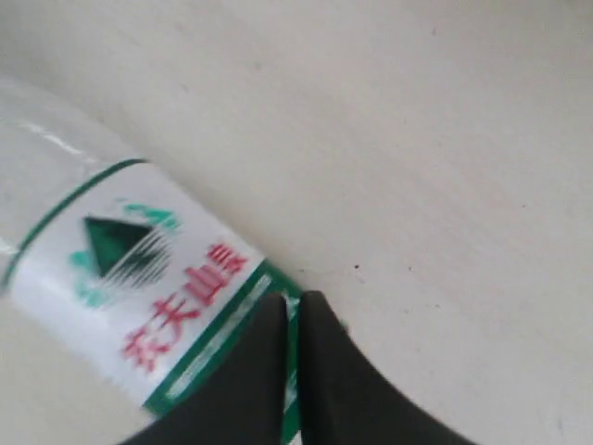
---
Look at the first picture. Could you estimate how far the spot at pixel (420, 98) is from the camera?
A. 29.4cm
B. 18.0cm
B.
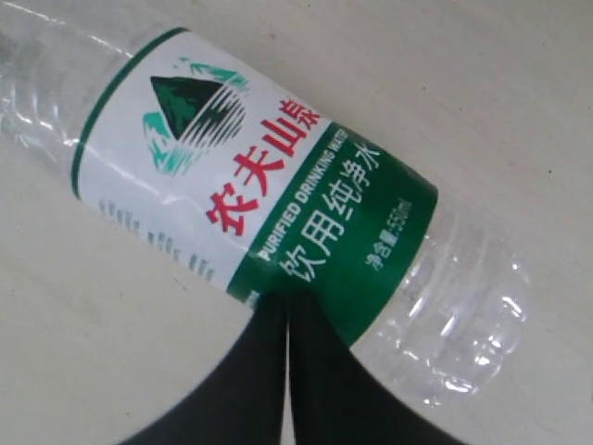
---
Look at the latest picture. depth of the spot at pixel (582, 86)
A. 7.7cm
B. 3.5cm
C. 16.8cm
C.
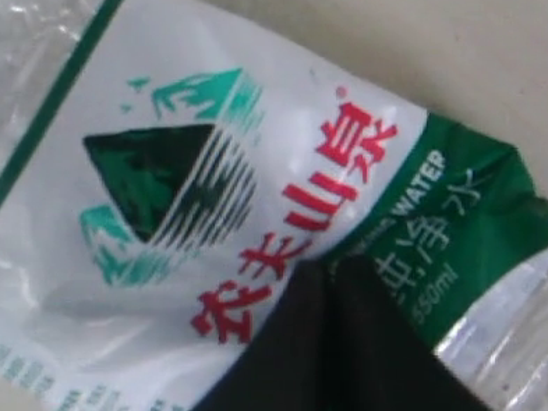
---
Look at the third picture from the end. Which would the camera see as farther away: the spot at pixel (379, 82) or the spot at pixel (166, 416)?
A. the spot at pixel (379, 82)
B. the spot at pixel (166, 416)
A.
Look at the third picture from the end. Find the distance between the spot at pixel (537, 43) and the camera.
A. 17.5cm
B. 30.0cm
A.
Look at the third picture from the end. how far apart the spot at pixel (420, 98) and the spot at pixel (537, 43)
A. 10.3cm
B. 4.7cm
B.
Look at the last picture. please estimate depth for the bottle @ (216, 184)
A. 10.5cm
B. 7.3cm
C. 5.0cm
A.
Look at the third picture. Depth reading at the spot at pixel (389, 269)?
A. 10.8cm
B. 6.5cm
A.
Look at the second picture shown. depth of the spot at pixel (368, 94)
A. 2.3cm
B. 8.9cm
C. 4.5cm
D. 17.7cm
D.
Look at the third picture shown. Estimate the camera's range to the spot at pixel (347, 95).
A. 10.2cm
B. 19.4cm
A.
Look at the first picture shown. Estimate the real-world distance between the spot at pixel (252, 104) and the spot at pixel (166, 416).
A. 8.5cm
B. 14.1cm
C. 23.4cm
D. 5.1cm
B.
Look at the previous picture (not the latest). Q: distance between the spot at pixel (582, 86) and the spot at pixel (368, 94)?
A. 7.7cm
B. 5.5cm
A.
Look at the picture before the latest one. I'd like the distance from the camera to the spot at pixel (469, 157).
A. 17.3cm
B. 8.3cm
A.
